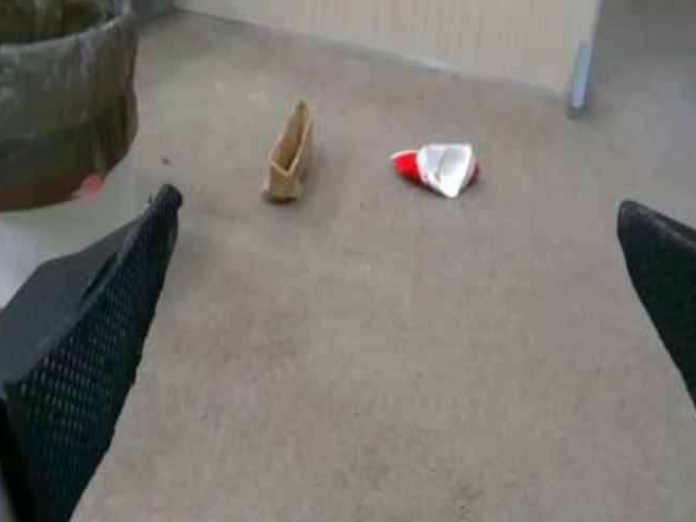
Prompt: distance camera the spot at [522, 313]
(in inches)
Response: 28.5 inches

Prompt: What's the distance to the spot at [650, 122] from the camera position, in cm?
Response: 130.3 centimeters

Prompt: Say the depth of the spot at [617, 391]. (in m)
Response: 0.631 meters

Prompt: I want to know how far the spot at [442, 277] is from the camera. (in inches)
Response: 30.5 inches

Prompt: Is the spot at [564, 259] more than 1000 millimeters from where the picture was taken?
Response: nope

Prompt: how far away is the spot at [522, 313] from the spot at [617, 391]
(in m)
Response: 0.141 meters

